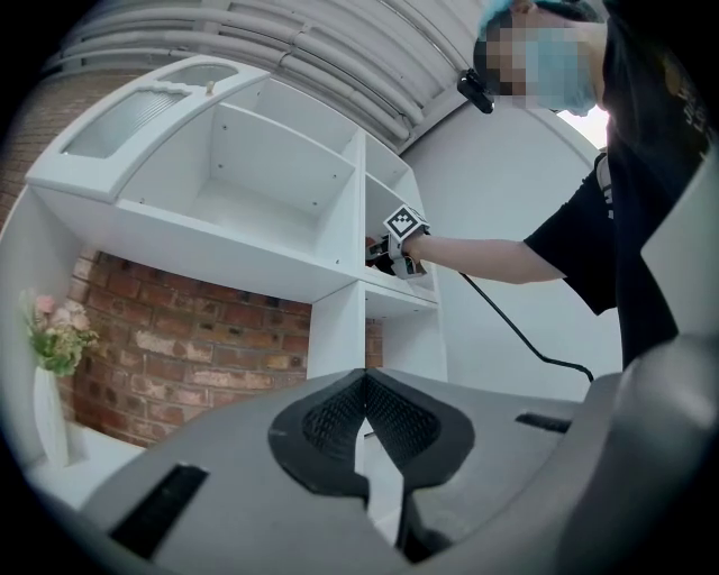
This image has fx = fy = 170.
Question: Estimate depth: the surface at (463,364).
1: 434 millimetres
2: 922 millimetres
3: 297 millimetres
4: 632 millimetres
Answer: 4

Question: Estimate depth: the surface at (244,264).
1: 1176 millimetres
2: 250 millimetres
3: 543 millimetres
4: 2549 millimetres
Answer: 2

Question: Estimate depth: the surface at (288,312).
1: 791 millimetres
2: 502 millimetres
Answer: 2

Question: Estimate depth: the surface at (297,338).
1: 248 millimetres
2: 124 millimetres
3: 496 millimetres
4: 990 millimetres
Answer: 3

